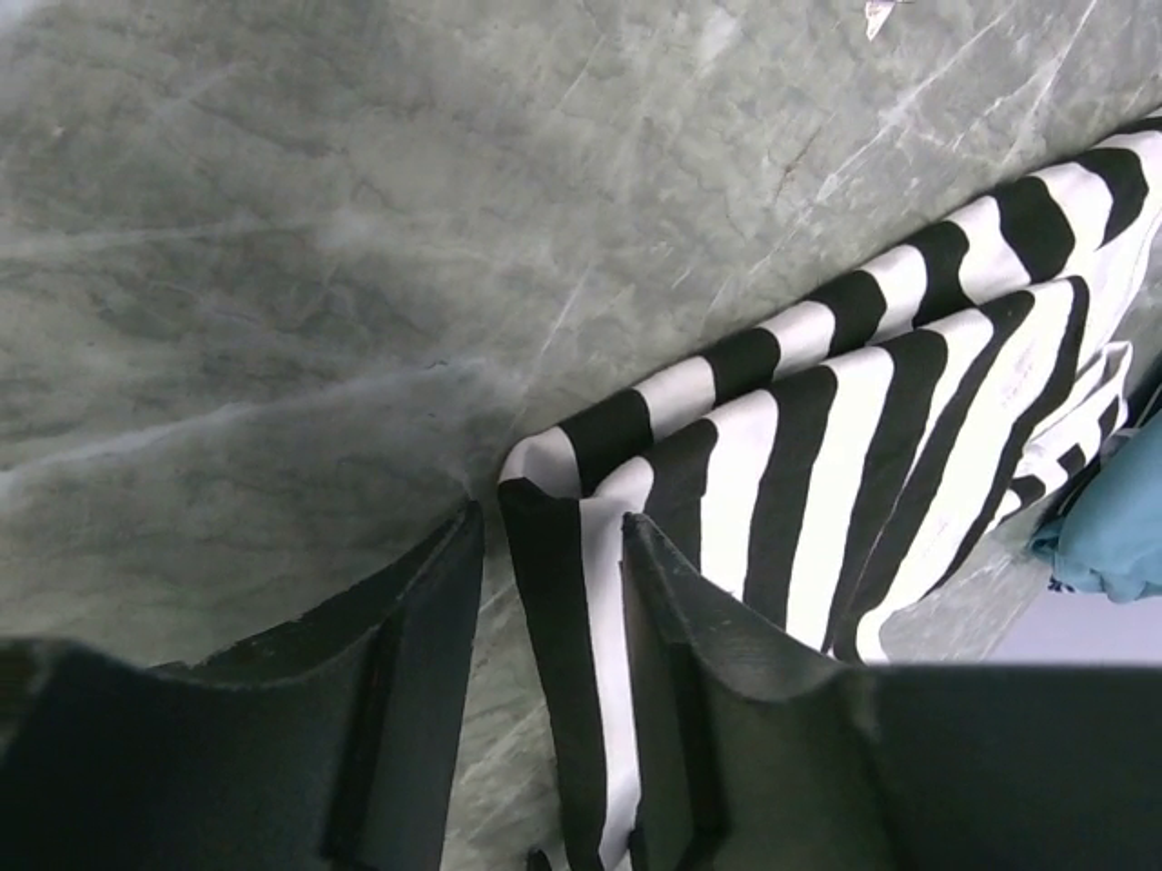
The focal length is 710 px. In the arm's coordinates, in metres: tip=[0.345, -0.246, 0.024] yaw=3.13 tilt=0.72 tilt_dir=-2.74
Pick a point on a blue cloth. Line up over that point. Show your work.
Blue cloth: pixel (1102, 548)
Going straight down, the gripper lands at: (550, 524)
Offset right in the image ≈ 0.393 m
Offset up in the image ≈ -0.207 m
Image right, in the arm's axes = (cos(yaw), sin(yaw)) = (cos(3.13), sin(3.13)) = (-1.000, 0.012)
Image up, in the arm's axes = (-sin(yaw), cos(yaw)) = (-0.012, -1.000)
Move = offset right · image right + offset up · image up = 0.393 · (-1.000, 0.012) + (-0.207) · (-0.012, -1.000) = (-0.391, 0.212) m
Goal = tip + move = (0.345, -0.246) + (-0.391, 0.212) = (-0.046, -0.034) m
Length of the move = √((-0.391)² + 0.212²) = 0.445 m
Lined up to begin with (within 0.02 m)? 0.445 ≥ 0.02, so no
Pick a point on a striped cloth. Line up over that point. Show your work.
Striped cloth: pixel (825, 458)
Going straight down, the gripper lands at: (550, 524)
Offset right in the image ≈ 0.080 m
Offset up in the image ≈ -0.011 m, ignoring height (the point only appears above the landing spot because of the viewpoint)
Image right, in the arm's axes = (cos(yaw), sin(yaw)) = (cos(3.13), sin(3.13)) = (-1.000, 0.012)
Image up, in the arm's axes = (-sin(yaw), cos(yaw)) = (-0.012, -1.000)
Move = offset right · image right + offset up · image up = 0.080 · (-1.000, 0.012) + (-0.011) · (-0.012, -1.000) = (-0.080, 0.012) m
Goal = tip + move = (0.345, -0.246) + (-0.080, 0.012) = (0.265, -0.234) m
Length of the move = √((-0.080)² + 0.012²) = 0.081 m
Lined up to begin with (within 0.02 m)? 0.081 ≥ 0.02, so no
